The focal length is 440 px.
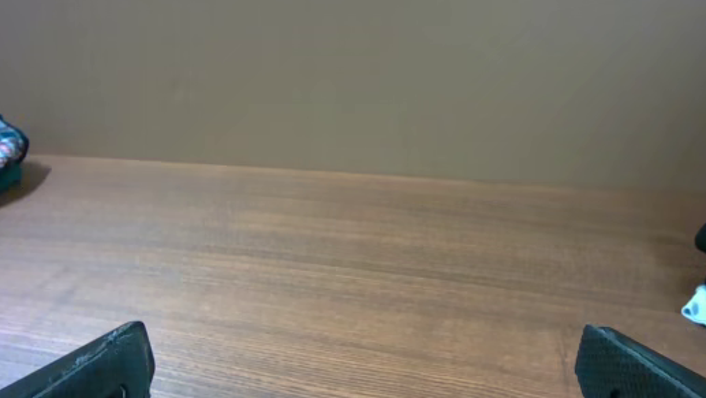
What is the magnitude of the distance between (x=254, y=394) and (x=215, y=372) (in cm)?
3.9

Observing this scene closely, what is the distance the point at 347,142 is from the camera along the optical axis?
63.5 centimetres

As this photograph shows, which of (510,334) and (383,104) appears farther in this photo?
(383,104)

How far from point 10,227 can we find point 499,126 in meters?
0.622

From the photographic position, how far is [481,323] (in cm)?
36.5

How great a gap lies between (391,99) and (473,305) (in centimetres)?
30.9

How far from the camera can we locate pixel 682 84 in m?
0.488

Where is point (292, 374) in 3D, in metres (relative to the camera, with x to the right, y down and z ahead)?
(-0.044, 0.128, 0.333)

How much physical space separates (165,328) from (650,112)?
575mm

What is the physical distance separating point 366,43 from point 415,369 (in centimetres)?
40.0

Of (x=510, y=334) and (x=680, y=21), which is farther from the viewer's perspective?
(x=680, y=21)

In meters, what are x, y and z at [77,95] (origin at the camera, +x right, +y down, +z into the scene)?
(-0.438, -0.166, 0.717)

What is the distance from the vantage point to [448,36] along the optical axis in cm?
53.1

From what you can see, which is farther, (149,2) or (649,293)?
(149,2)

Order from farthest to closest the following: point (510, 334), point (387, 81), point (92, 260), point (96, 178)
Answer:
point (96, 178) > point (387, 81) > point (92, 260) > point (510, 334)

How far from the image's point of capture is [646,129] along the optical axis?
20.55 inches

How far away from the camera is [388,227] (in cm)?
51.2

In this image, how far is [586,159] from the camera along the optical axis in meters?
0.559

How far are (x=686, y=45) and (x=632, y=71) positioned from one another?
0.189ft

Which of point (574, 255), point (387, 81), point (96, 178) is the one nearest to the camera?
point (574, 255)

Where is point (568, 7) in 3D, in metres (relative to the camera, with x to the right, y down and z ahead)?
(0.246, -0.218, 0.482)

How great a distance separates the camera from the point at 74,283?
17.68 inches

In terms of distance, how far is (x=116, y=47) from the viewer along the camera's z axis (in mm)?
658
